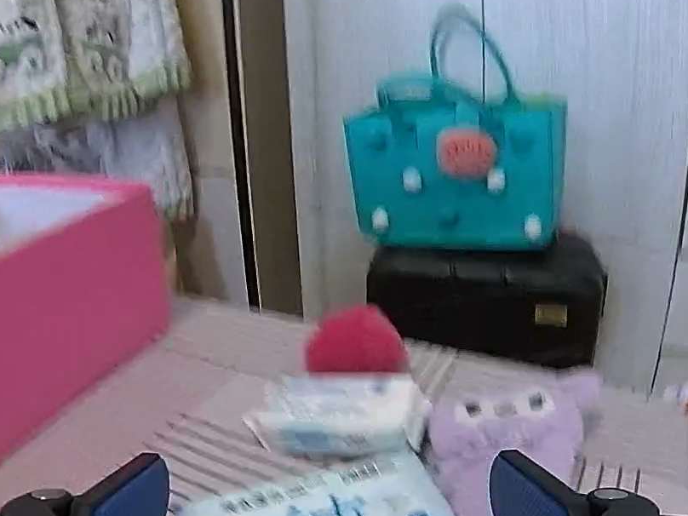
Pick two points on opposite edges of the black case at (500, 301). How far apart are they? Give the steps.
True size ~ 34.3 cm
Edges: (369, 301), (604, 301)
Size in the image = 604 - 369 = 235 px
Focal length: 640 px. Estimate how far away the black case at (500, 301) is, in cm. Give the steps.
Distance from the camera = focal length * true size / size in the image = 640 * 34.3 / 235 = 93.4 cm
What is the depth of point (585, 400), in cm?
30.0
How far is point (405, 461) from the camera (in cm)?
29.6
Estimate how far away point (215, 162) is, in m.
1.34
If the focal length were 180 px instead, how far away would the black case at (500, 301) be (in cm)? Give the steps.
Distance from the camera = focal length * true size / size in the image = 180 * 34.3 / 235 = 26.3 cm
